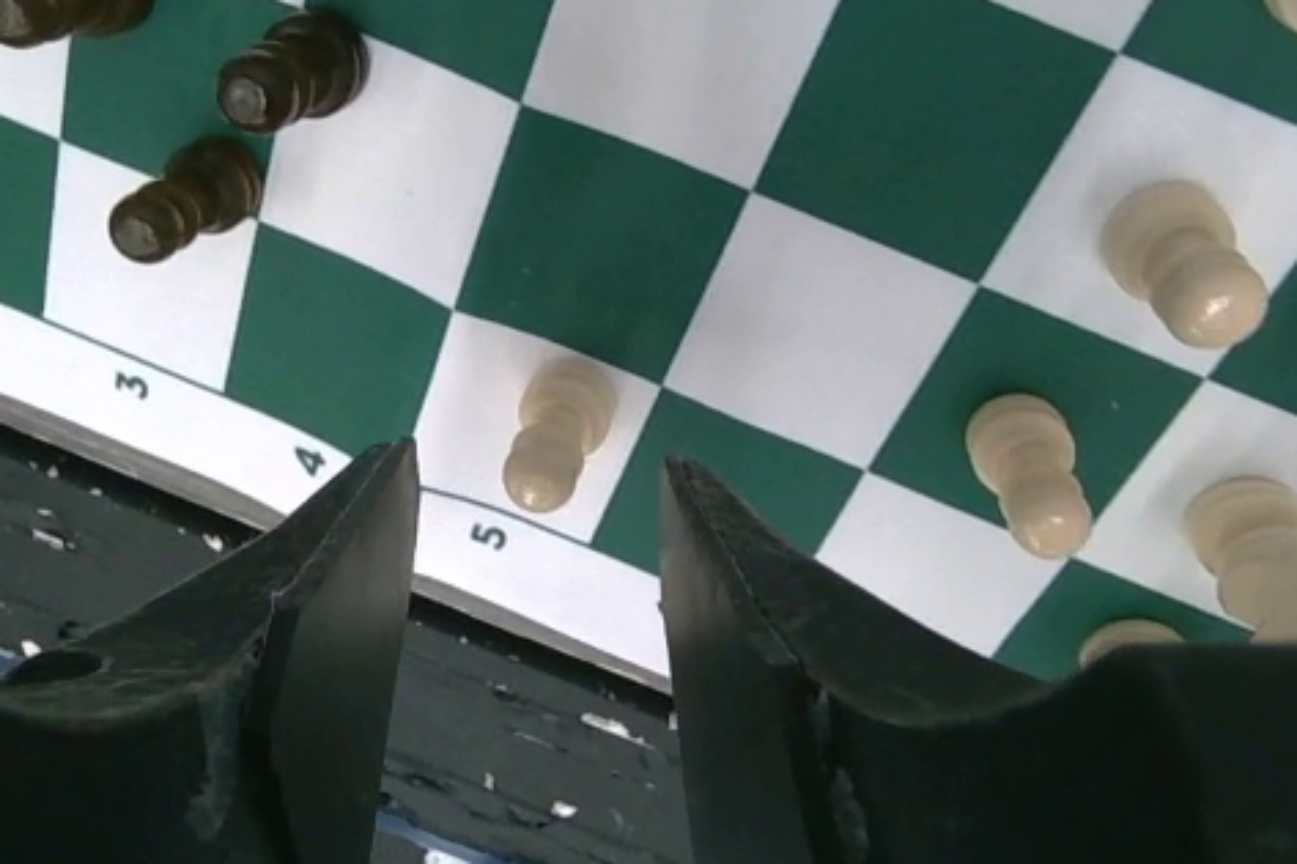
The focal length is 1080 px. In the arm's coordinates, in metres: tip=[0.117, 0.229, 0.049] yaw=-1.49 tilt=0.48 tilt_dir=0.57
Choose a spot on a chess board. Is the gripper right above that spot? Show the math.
Chess board: pixel (788, 23)
Where the gripper would land: (567, 410)
Gap right in the image ≈ 0.028 m
Gap up in the image ≈ 0.058 m
Image right, in the arm's axes = (cos(yaw), sin(yaw)) = (cos(-1.49), sin(-1.49)) = (0.081, -0.997)
Image up, in the arm's axes = (-sin(yaw), cos(yaw)) = (0.997, 0.081)
Move = gap right × image right + gap up × image up = 0.028 × (0.081, -0.997) + 0.058 × (0.997, 0.081) = (0.060, -0.023) m
Goal = tip + move = (0.117, 0.229) + (0.060, -0.023) = (0.177, 0.206) m
Distance to move = √(0.060² + (-0.023)²) = 0.064 m
Lined up (within 0.02 m)? 0.064 ≥ 0.02, so no
